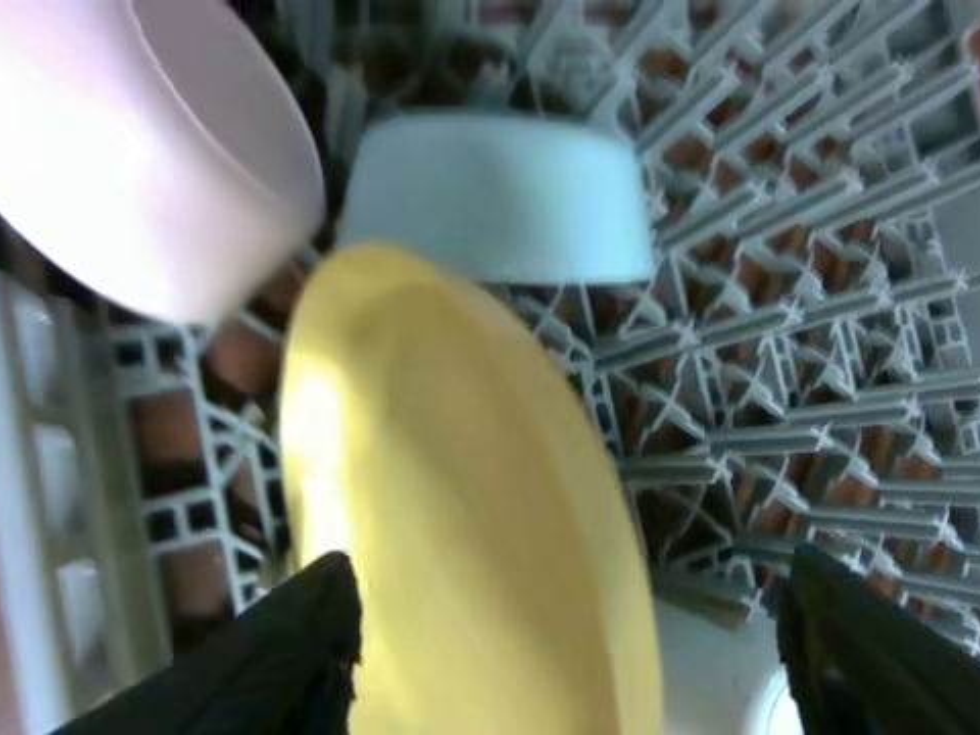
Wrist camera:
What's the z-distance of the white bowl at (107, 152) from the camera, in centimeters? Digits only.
16.2
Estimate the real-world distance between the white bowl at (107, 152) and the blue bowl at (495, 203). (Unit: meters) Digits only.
0.099
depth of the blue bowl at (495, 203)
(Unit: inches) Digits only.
7.8
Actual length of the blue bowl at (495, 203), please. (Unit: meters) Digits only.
0.101
